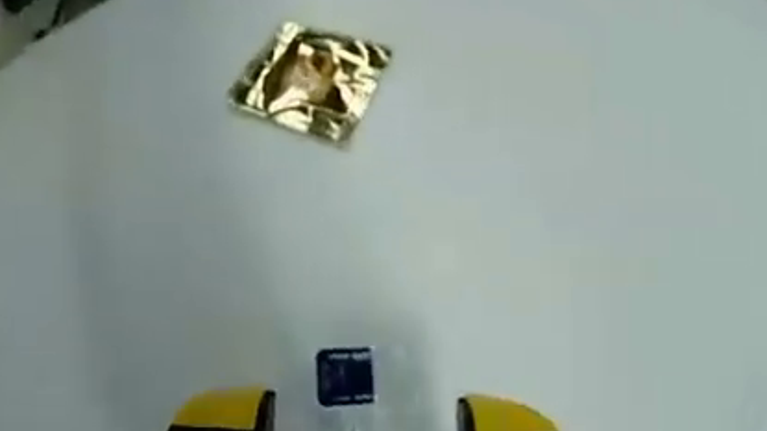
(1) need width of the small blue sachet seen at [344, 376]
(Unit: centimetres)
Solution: 2.1cm.
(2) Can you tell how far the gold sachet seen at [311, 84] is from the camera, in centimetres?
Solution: 17.8cm.
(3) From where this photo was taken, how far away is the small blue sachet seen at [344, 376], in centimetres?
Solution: 13.9cm.
